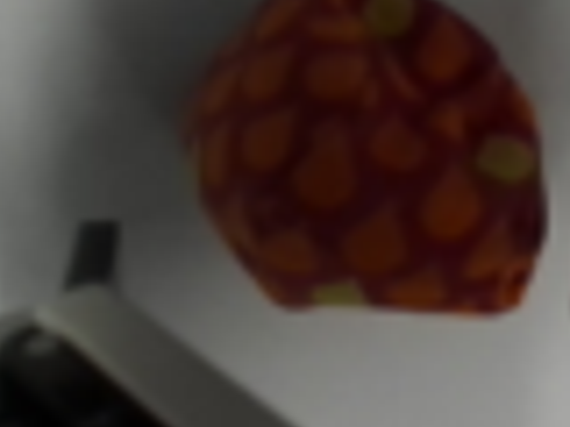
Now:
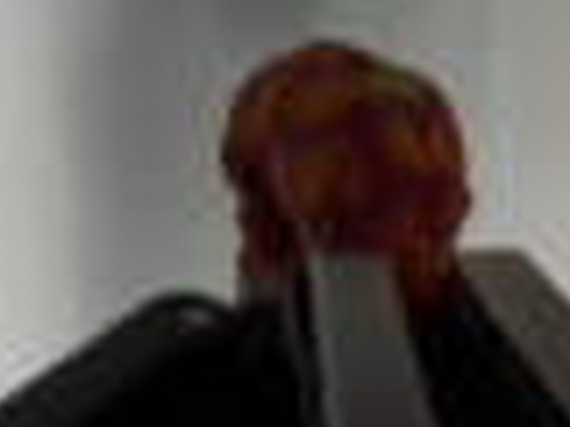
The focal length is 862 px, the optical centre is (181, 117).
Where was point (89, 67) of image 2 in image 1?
[75, 54]
